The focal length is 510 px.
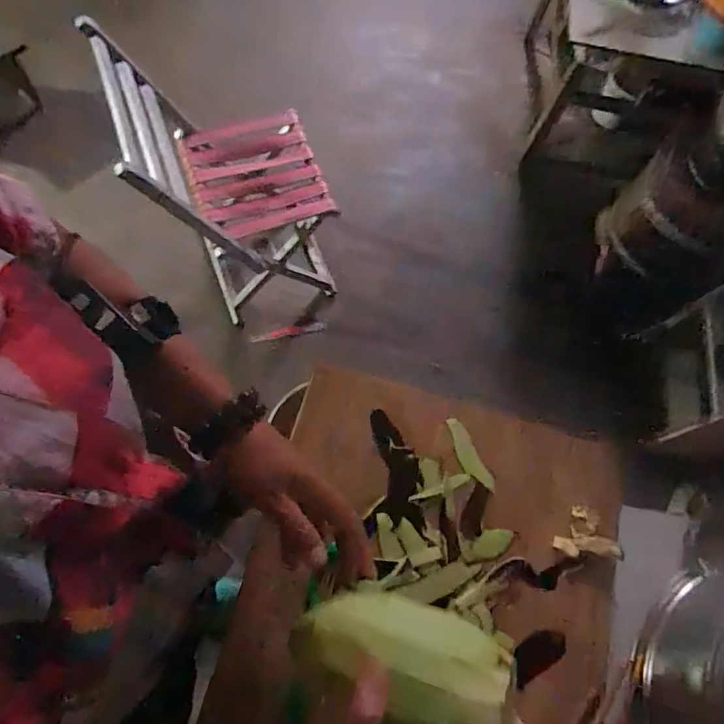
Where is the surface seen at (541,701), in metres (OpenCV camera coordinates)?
(0.164, 0.313, 0.484)

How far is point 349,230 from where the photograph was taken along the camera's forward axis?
1815 mm

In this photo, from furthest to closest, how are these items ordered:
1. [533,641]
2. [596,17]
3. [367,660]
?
1. [596,17]
2. [533,641]
3. [367,660]

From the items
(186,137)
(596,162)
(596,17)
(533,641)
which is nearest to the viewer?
(533,641)

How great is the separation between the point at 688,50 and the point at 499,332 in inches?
34.31

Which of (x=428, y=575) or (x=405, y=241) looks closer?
(x=428, y=575)

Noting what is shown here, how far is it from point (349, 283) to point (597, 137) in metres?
0.927

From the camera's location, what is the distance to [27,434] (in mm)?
236

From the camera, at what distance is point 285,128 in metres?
1.346

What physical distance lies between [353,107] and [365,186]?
0.509 meters

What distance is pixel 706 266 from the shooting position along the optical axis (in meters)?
1.439

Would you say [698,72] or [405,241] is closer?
[698,72]

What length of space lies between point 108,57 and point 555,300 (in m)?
1.395

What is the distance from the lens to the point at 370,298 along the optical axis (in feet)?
5.430

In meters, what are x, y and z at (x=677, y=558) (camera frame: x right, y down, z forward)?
(0.336, 0.209, 0.568)

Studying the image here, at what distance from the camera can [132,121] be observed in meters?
1.047

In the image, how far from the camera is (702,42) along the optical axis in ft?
4.470

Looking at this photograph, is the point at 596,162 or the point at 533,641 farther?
the point at 596,162

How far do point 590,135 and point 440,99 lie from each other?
61.9cm

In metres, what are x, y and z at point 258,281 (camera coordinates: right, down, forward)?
(-0.306, -0.239, 1.496)

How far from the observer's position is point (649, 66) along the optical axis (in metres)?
1.457

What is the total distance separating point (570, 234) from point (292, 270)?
886 mm

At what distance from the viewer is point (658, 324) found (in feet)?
4.862
